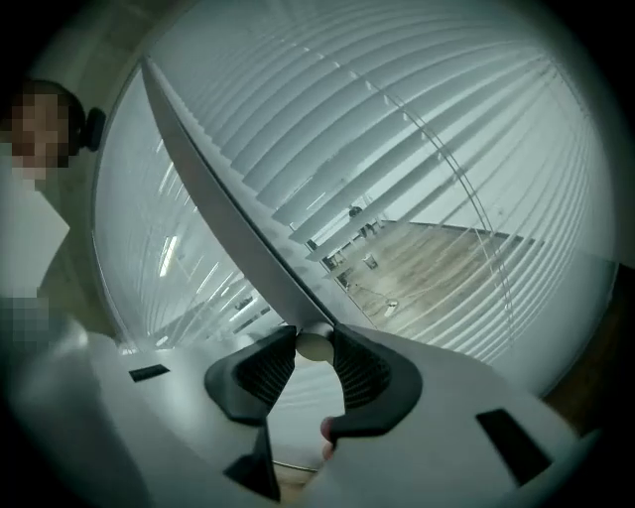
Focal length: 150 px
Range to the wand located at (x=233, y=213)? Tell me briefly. Measured from the camera, the wand located at (x=233, y=213) is 10.5 cm away.
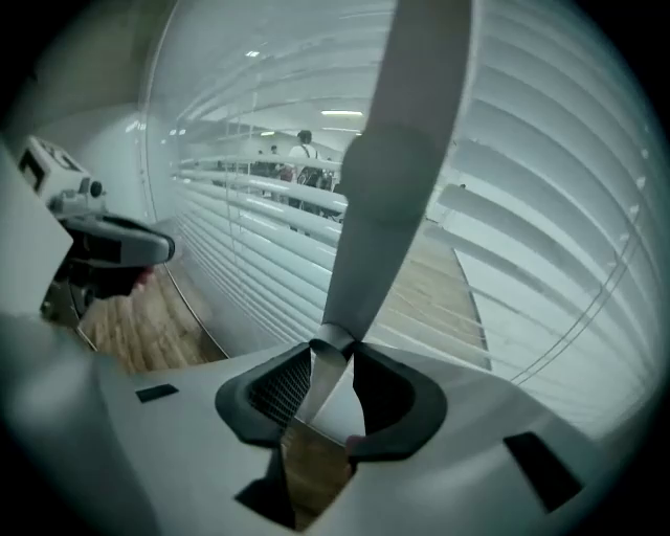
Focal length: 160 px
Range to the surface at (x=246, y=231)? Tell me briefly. Measured from the camera, the surface at (x=246, y=231) is 16.1 cm away.
